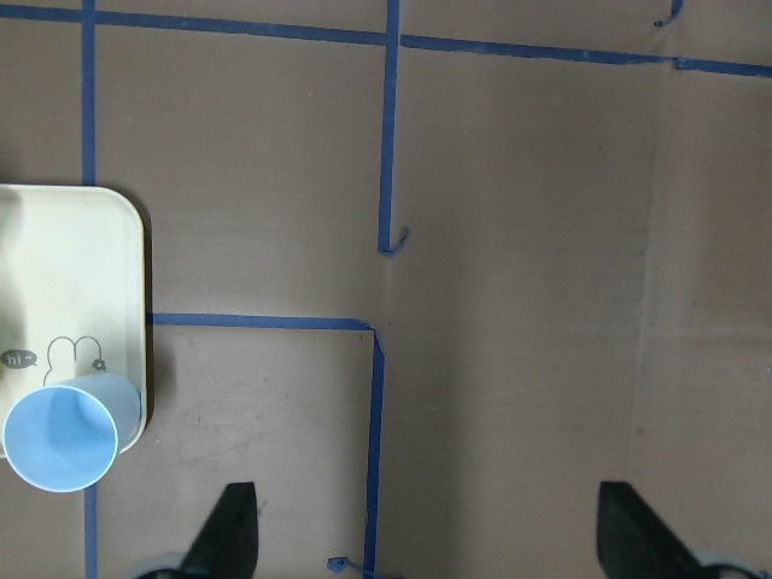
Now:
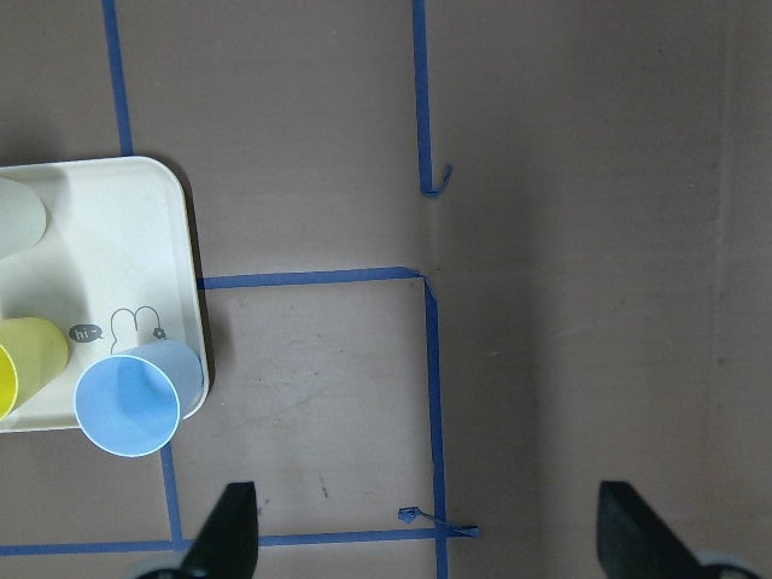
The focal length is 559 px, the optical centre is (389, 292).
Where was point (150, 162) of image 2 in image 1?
[111, 194]
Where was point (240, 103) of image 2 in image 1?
[211, 147]
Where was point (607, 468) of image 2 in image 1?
[531, 527]
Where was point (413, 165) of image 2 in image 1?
[372, 224]
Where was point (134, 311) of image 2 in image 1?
[75, 341]
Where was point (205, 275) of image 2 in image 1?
[155, 310]
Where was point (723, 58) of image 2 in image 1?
[654, 159]
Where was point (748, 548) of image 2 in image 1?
out of view
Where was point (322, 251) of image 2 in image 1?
[277, 297]
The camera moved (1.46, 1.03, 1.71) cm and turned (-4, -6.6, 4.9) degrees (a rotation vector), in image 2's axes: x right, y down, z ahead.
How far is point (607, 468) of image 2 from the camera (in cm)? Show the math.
In image 1: (531, 527)
Lens distortion: small
Without the rotation = (531, 527) rotated by (4, 6.6, -4.9) degrees = (616, 475)
Disparity in x = 616 - 607 = 9 px, too small to triangulate
Depth by eye: about 49.5 cm
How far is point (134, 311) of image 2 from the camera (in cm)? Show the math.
In image 1: (75, 341)
Lens distortion: small
Without the rotation = (75, 341) rotated by (4, 6.6, -4.9) degrees = (159, 323)
Disparity in x = 159 - 134 = 25 px
Pixels from centre = 159 - 389 = -230 px
Depth = (focal length * move right - pixels from centre * move ahead) / disparity = (559 * 1.46 - (-230) * 1.71) / 25 = (816.14 - (-393.3)) / 25 = 1209.44 / 25 = 48.4 cm
